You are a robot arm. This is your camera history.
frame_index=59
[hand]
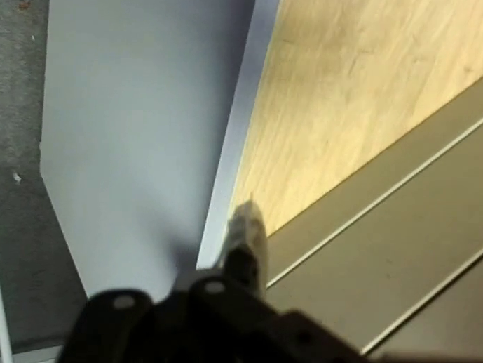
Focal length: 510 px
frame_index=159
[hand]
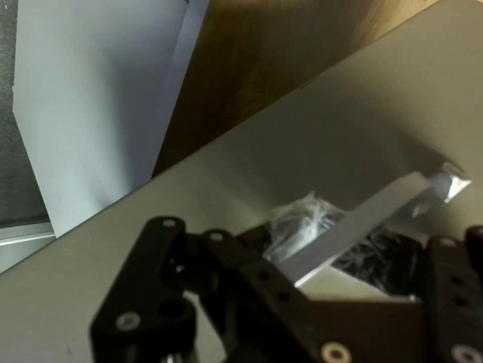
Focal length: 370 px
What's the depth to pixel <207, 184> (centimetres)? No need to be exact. 19 centimeters
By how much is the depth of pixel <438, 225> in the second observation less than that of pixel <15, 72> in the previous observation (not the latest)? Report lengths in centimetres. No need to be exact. 94 centimeters
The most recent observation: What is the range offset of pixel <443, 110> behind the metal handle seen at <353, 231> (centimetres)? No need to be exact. 7 centimeters
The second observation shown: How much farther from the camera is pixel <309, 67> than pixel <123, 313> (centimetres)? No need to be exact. 33 centimeters
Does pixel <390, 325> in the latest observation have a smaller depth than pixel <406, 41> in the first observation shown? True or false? true
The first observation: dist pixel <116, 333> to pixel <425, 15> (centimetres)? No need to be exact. 36 centimeters
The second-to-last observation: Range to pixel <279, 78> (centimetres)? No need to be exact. 35 centimeters
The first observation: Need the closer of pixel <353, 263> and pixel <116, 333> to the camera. pixel <116, 333>
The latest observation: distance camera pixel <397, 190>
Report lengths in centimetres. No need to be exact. 16 centimeters
